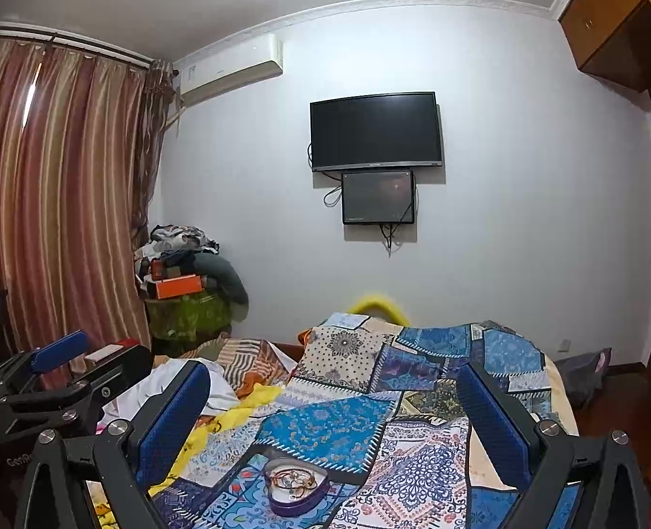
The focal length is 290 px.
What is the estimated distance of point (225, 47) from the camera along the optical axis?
5.592 ft

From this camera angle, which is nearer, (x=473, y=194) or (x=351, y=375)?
(x=351, y=375)

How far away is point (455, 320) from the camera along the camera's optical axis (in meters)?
1.56

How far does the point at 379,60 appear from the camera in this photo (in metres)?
1.47

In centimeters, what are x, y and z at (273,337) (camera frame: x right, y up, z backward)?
(-35.6, -49.1, -195.1)

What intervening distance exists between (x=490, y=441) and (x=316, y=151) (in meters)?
1.69

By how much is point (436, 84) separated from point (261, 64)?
109.2 cm

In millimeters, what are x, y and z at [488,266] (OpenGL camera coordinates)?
(900, 0, -1455)

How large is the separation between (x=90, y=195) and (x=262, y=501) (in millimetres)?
1954

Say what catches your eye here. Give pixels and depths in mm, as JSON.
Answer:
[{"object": "tin", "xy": [296, 487], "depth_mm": 333}]

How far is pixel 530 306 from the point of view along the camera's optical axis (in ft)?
4.57

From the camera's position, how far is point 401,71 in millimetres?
1443

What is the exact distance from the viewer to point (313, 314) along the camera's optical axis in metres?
1.83

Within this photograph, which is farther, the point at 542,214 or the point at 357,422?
the point at 542,214

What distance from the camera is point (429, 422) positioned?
0.48m

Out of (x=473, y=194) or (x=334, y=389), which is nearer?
(x=334, y=389)

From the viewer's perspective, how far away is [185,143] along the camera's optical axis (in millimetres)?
1994

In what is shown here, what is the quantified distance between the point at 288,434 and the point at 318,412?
0.09 metres
